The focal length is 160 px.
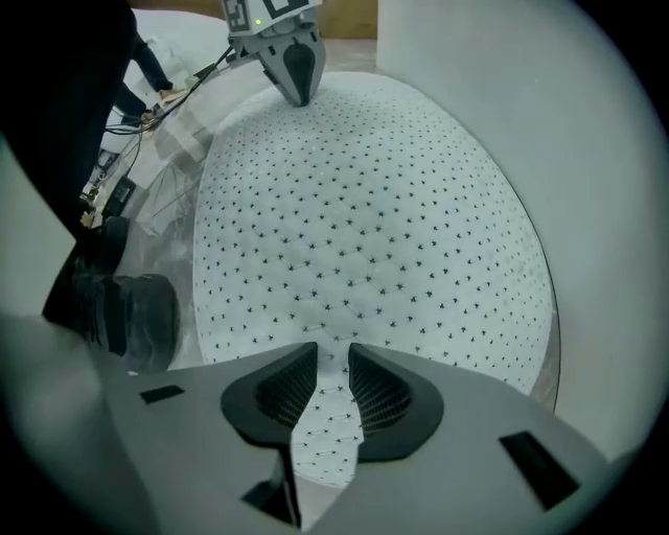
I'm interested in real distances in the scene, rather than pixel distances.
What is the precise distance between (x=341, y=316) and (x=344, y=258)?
0.04 m

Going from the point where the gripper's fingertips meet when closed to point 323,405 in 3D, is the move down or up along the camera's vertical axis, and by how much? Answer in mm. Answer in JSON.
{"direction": "down", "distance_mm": 52}

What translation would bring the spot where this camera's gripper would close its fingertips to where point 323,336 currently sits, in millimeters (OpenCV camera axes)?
(1, -1, 2)

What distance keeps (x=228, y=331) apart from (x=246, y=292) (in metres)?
0.04

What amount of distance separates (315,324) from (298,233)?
0.241ft

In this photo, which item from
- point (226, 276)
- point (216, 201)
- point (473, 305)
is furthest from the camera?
point (216, 201)

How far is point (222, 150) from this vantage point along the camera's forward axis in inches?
6.93

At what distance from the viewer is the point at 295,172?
0.14m

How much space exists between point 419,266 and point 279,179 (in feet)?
0.51

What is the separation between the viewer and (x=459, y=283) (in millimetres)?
108

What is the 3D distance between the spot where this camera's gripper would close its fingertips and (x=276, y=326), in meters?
0.04

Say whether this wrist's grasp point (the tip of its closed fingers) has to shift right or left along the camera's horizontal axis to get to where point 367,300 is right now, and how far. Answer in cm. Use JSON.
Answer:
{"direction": "right", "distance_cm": 3.3}

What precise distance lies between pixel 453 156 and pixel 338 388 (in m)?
0.26

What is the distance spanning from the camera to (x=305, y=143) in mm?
156

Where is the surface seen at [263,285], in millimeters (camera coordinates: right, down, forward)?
(-55, 16, 121)

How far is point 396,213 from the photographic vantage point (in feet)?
0.41

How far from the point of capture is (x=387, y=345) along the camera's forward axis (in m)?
0.10

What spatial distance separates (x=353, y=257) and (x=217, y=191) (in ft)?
0.58

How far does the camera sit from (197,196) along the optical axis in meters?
0.16

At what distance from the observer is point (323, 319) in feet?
0.36

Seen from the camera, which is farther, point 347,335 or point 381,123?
point 381,123

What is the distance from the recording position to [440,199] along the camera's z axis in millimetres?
126

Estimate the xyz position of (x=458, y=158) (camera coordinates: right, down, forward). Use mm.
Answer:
(152, -129, 137)

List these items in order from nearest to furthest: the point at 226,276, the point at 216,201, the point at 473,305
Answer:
the point at 473,305
the point at 226,276
the point at 216,201

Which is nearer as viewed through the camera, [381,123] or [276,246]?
[276,246]

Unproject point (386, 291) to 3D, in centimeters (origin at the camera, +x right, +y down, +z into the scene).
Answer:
(4.0, 1.9, 11.2)
